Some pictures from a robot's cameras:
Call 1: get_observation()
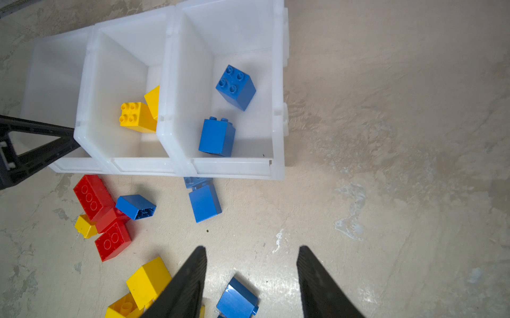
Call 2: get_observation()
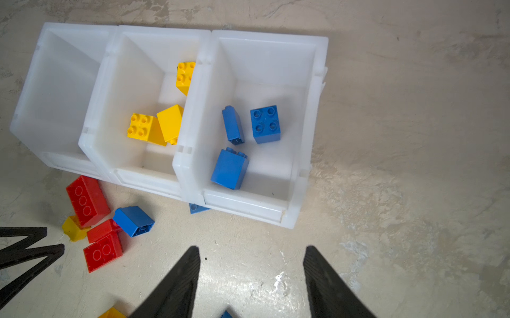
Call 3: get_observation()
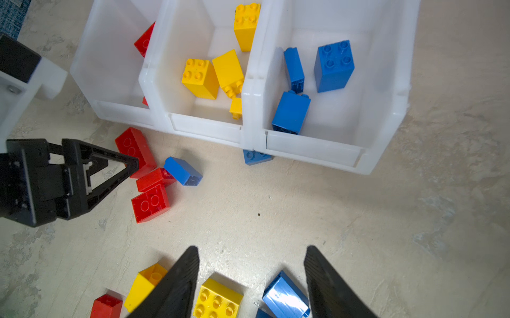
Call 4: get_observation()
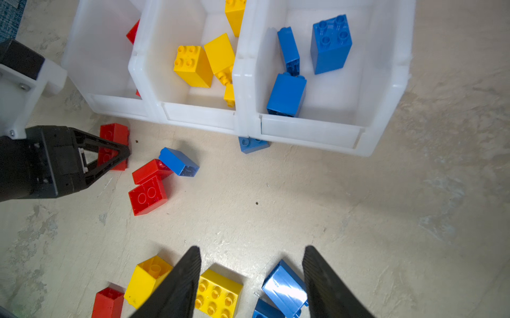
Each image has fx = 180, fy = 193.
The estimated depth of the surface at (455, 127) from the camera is 0.176 m.
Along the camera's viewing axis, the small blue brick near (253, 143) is 0.209 m out.
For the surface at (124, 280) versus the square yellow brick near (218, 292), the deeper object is the surface at (124, 280).
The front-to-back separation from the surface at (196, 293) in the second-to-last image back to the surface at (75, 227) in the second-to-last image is 0.059 m.
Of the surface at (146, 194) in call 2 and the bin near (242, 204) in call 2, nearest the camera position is the bin near (242, 204) in call 2.
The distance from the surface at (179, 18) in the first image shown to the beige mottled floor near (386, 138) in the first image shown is 0.265 m.
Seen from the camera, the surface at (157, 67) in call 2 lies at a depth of 0.266 m.
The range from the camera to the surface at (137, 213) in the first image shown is 0.250 m.
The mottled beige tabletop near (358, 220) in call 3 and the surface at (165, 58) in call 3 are 0.275 m apart.
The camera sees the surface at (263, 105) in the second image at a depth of 0.251 m.
